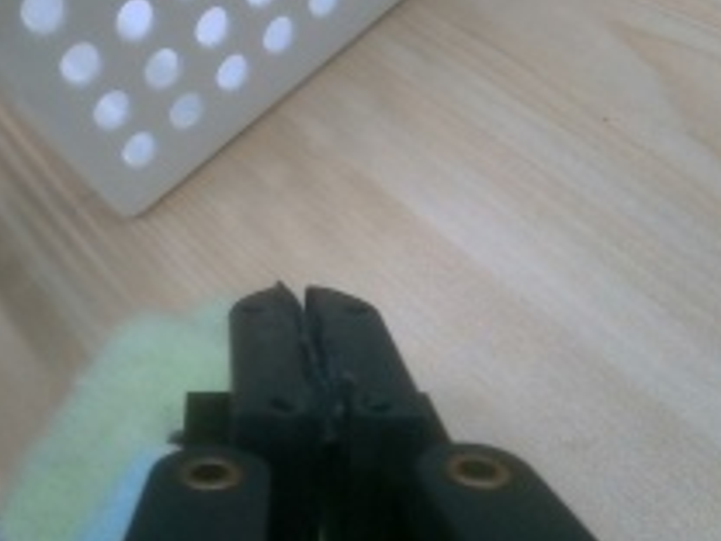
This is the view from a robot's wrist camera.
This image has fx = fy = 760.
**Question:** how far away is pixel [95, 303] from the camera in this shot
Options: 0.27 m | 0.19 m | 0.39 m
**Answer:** 0.19 m

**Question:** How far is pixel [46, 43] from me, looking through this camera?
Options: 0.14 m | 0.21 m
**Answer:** 0.14 m

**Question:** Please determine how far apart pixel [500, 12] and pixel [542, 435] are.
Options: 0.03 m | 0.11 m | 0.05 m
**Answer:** 0.11 m

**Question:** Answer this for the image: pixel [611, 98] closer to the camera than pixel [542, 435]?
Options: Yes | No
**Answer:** No

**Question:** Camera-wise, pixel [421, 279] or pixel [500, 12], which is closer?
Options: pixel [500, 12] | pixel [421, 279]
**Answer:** pixel [421, 279]

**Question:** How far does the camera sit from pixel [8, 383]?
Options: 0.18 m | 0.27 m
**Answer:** 0.18 m

